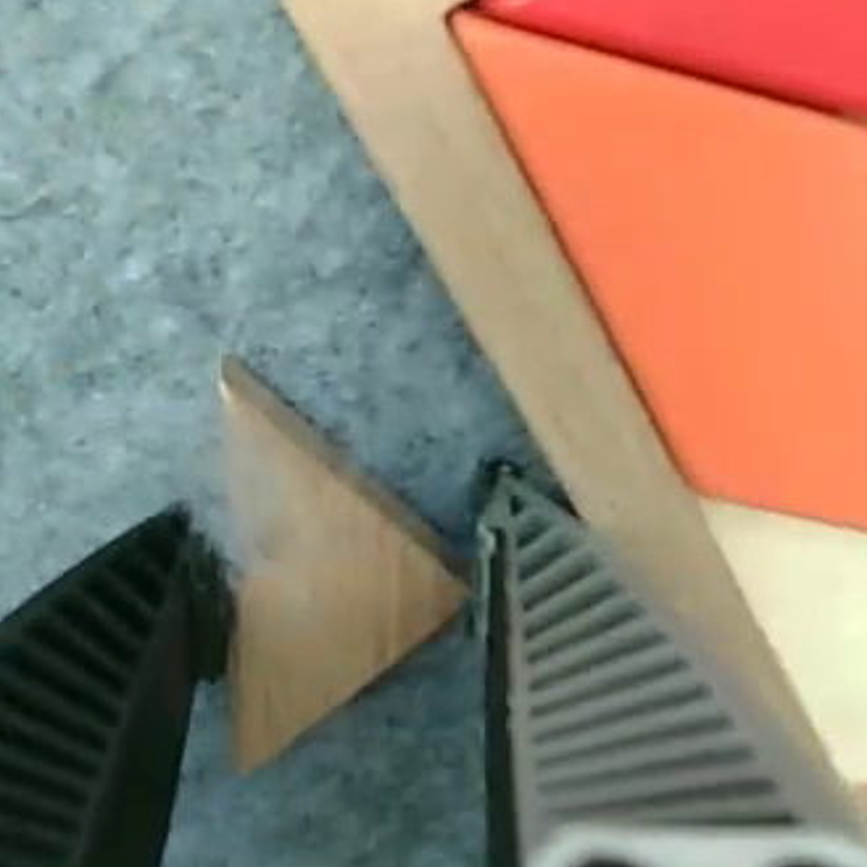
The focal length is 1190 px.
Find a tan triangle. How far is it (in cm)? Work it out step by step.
Pixel: (320, 615)
Opposite edges: (235, 562), (453, 556)
Span in pixels = sqrt((453 - 235)^2 + (562 - 556)^2) = 218 px
Actual span: about 2.2 cm
Depth = focal length * actual span / span in pixels = 1190 * 2.2 / 218 = 12.0 cm
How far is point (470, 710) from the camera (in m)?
0.128
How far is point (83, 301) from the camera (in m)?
0.107
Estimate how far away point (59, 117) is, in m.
0.100
